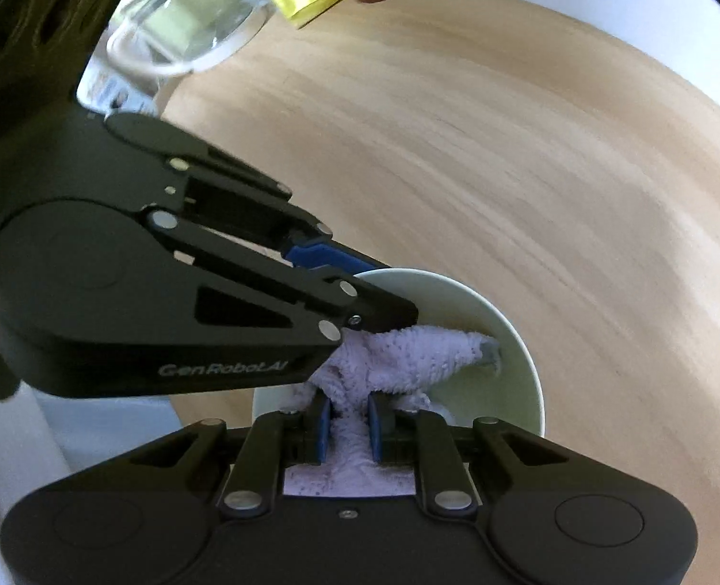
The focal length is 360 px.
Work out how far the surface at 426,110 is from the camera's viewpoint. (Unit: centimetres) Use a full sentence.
The distance from the camera to the surface at 426,110 is 41.0 centimetres.

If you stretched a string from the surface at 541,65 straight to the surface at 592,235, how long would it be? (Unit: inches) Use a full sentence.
As the crow flies, the surface at 541,65 to the surface at 592,235 is 10.1 inches.

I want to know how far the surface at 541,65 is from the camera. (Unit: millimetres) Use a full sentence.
The z-distance from the camera to the surface at 541,65 is 352 millimetres.

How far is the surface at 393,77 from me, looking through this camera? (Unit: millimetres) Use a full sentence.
From the lens, the surface at 393,77 is about 451 millimetres away.

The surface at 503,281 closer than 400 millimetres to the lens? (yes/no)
yes

